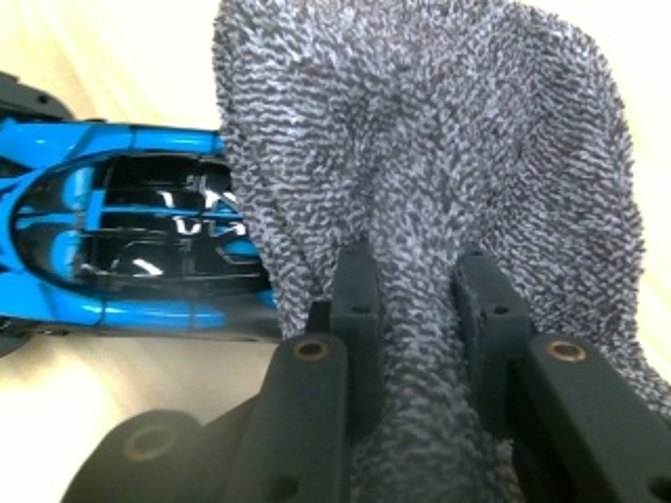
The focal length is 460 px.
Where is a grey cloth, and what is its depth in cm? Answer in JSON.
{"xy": [430, 200], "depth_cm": 9.7}
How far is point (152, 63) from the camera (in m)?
0.17
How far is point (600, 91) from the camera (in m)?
0.11
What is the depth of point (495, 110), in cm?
10.6
